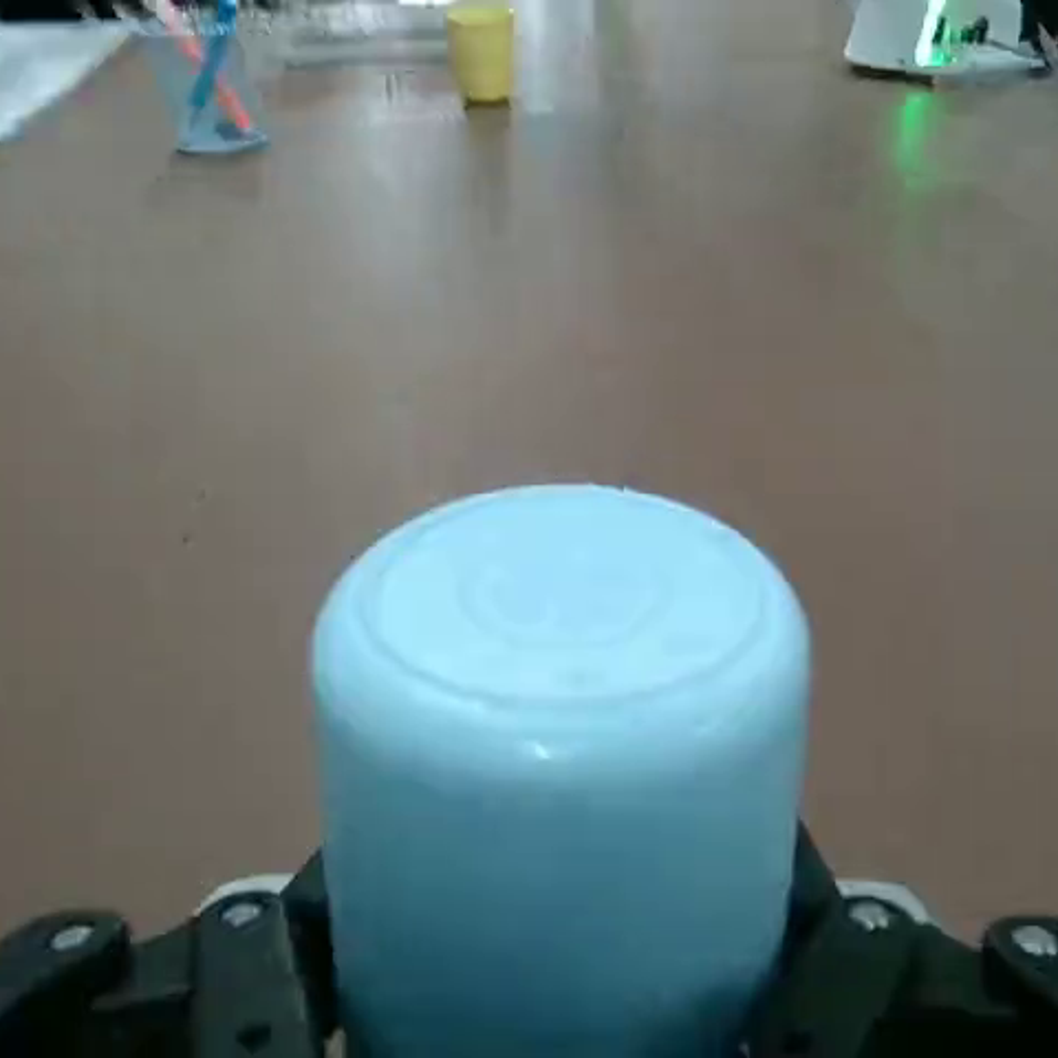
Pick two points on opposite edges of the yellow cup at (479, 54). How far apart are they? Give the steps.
Physical span ≈ 6.5 cm
Edges: (450, 54), (512, 54)
Apparent span = 512 − 450 = 62 px
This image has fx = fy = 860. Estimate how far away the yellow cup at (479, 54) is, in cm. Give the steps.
Depth = focal length × physical span / apparent span = 860 × 6.5 / 62 = 90.2 cm
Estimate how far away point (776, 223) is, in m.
0.64
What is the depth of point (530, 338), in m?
0.50
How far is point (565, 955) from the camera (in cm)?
8.7
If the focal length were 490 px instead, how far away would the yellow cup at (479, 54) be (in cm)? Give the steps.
Depth = focal length × physical span / apparent span = 490 × 6.5 / 62 = 51.4 cm
